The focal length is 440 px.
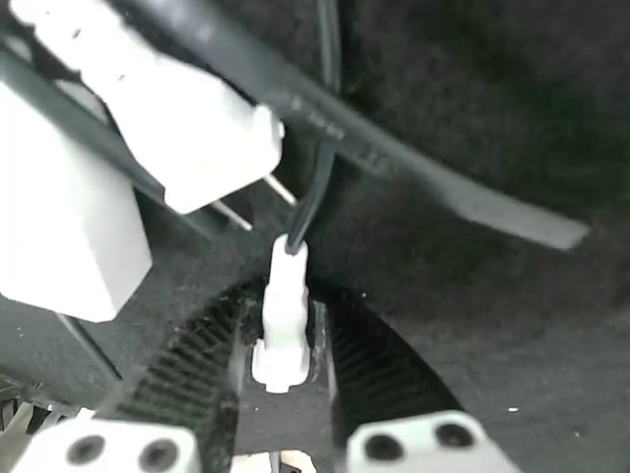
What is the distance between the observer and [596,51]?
0.063 metres

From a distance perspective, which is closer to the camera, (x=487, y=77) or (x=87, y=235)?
(x=487, y=77)

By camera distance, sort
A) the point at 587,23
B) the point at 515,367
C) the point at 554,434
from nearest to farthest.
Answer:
the point at 587,23, the point at 515,367, the point at 554,434

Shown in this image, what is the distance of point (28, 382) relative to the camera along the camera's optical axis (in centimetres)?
23.4

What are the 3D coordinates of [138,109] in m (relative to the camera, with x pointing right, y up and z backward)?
(-0.032, 0.022, -0.076)

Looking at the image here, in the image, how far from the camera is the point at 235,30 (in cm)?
6.8

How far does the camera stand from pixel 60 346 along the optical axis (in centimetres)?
18.2

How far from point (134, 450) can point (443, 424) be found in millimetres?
53

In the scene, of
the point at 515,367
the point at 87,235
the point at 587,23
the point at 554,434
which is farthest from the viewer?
the point at 554,434

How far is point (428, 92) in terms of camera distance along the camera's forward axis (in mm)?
72

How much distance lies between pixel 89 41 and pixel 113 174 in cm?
3.0

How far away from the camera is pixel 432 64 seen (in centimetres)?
6.9

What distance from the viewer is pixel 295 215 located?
0.317 ft

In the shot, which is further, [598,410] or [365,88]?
[598,410]

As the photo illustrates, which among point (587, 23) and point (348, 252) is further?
point (348, 252)

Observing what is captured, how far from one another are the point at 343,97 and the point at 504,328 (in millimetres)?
75

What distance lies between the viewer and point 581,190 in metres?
0.080

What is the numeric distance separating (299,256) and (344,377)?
3.0 centimetres

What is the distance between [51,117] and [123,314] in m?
0.089

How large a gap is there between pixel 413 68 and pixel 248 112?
0.028m

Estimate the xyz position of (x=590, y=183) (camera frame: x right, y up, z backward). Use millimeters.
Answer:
(47, 9, -78)

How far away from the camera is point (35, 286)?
3.91 inches

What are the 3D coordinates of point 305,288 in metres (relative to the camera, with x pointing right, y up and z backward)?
(-0.005, -0.013, -0.113)
